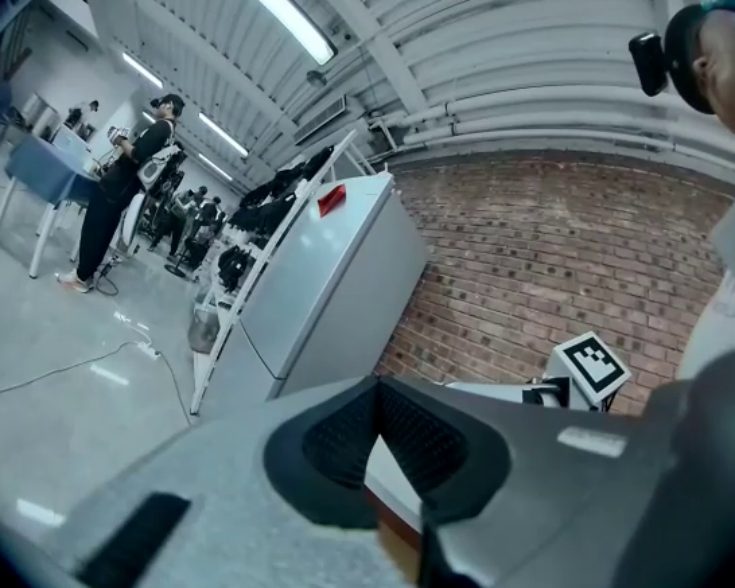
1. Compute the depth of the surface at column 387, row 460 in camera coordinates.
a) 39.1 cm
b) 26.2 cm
a
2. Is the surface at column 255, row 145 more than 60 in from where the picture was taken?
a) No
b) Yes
b
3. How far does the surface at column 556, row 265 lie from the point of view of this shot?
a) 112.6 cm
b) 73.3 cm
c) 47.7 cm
b
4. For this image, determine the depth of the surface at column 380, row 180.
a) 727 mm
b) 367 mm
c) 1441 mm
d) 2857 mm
a
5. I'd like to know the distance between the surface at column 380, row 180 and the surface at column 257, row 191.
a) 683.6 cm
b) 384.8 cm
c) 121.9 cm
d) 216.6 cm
d
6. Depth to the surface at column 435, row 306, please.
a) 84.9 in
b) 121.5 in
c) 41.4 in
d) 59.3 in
c
